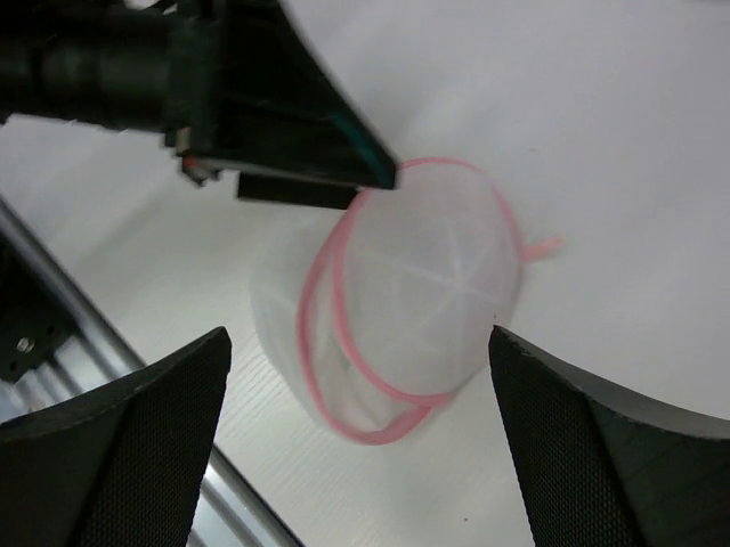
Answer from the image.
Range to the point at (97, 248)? 38.9 cm
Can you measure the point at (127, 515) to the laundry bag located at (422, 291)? 28.3 cm
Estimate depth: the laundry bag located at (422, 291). 34.9 cm
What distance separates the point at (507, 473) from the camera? 31.1 cm
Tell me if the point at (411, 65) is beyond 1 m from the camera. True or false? false
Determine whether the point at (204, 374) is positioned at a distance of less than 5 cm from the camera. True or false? false
